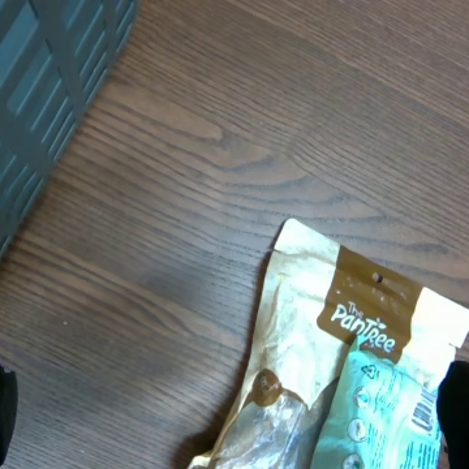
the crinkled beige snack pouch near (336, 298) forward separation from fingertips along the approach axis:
164 millimeters.
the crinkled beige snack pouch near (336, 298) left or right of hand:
Right.
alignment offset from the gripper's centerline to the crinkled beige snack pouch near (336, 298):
Right 82 millimeters, down 89 millimeters.
